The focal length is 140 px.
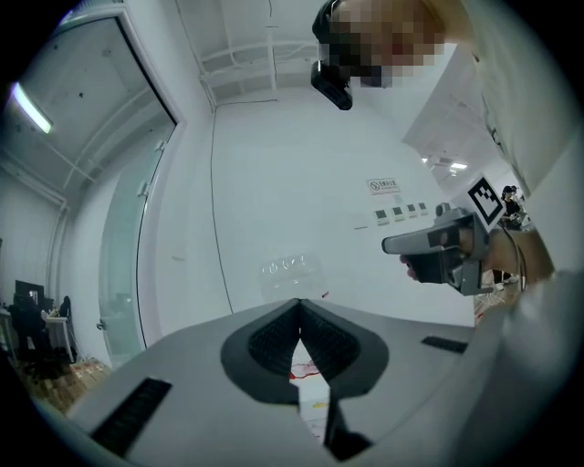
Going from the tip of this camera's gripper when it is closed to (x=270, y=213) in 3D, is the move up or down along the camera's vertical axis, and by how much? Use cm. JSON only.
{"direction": "up", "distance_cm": 15.6}

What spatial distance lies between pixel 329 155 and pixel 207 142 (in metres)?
1.007

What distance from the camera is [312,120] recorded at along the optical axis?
40.01 inches

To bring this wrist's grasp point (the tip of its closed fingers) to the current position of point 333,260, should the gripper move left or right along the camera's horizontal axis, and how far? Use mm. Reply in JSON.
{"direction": "right", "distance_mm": 194}

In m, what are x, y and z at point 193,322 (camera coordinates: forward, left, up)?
(0.554, 0.527, -0.475)

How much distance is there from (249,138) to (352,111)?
111.3 cm

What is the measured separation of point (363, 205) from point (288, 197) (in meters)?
0.451

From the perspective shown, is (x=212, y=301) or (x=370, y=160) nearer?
(x=212, y=301)

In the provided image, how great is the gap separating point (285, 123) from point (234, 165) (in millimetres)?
601

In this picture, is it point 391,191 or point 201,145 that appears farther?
point 201,145

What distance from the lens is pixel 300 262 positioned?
44.1cm

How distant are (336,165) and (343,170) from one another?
59mm

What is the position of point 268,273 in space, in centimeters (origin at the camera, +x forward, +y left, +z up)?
(44.0, 8.3, -13.4)

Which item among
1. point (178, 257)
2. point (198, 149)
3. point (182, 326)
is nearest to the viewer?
point (182, 326)

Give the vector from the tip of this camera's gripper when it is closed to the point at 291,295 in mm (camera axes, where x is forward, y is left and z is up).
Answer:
(296, 15, -145)

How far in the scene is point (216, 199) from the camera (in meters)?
0.764

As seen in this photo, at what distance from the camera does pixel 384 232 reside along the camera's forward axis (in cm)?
72.4

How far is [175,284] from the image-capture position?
530 mm

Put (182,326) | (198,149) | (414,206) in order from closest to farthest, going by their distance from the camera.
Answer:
(182,326), (414,206), (198,149)

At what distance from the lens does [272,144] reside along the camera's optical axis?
2.986 feet

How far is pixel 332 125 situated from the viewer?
1.003 metres

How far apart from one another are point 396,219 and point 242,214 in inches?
36.78

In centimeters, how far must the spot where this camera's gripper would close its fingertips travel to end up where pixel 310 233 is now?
61.5

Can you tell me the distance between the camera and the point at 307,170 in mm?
838

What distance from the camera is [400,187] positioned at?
822 millimetres

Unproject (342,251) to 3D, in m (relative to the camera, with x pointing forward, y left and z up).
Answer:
(0.692, -0.254, -0.098)
